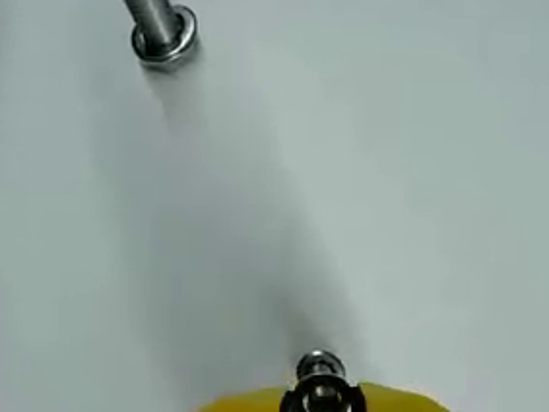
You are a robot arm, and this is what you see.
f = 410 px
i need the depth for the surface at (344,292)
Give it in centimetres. 17.8
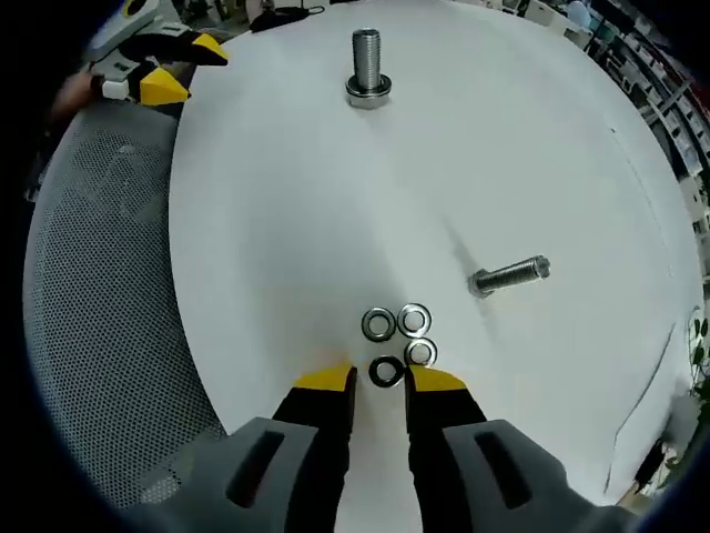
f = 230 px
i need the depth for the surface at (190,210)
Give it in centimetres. 14.8
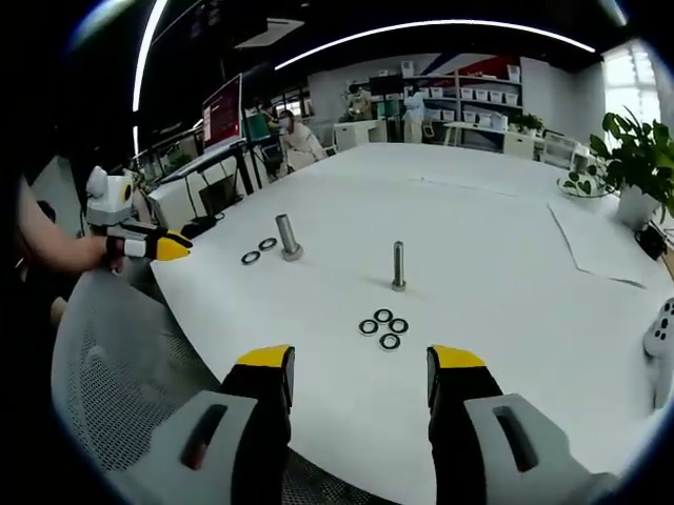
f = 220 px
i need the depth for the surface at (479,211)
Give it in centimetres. 36.8
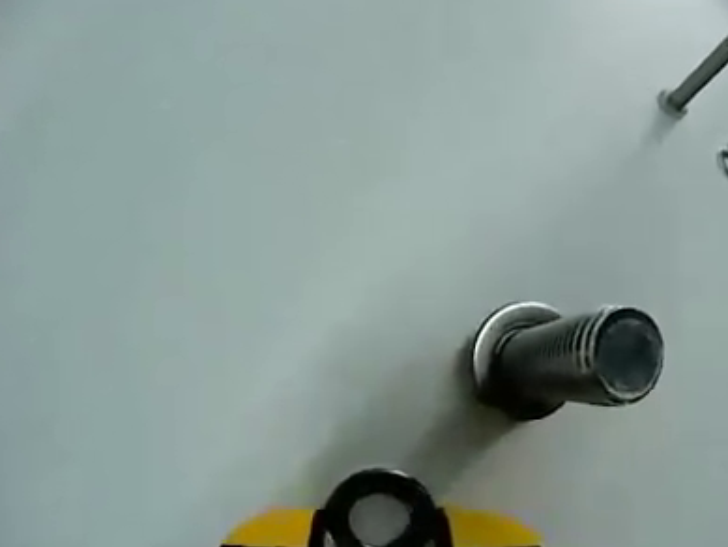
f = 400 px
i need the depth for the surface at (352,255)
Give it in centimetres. 13.7
